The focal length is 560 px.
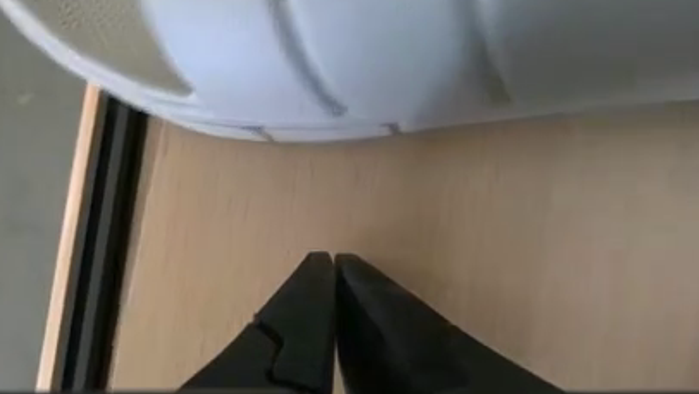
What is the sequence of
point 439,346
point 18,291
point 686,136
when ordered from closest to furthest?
1. point 439,346
2. point 686,136
3. point 18,291

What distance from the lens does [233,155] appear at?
13.9cm

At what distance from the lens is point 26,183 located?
132.3cm

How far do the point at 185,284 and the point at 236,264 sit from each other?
15mm

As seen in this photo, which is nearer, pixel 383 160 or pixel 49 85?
pixel 383 160

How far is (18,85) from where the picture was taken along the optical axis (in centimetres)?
137.6

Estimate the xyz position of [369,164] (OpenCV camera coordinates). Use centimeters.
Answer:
(0.4, -0.8, 13.2)

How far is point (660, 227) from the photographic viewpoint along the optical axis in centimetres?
11.4

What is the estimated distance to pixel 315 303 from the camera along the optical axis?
0.08 metres

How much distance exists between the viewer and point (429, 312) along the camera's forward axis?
0.265 ft

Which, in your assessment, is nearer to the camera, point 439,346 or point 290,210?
point 439,346

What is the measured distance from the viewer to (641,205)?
0.378ft

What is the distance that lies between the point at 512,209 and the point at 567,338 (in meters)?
0.03

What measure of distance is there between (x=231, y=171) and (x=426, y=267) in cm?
5.3

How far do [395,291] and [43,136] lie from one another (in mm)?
1483

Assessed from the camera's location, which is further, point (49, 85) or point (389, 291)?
point (49, 85)

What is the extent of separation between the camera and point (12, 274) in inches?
50.93

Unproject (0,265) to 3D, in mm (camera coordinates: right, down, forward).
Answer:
(-874, 174, 1305)

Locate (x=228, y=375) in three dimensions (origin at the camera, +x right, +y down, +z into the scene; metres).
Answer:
(-0.013, 0.019, 0.060)

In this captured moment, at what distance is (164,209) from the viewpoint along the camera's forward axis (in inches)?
5.58

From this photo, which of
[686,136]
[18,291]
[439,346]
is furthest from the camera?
[18,291]

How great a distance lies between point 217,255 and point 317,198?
0.03 metres
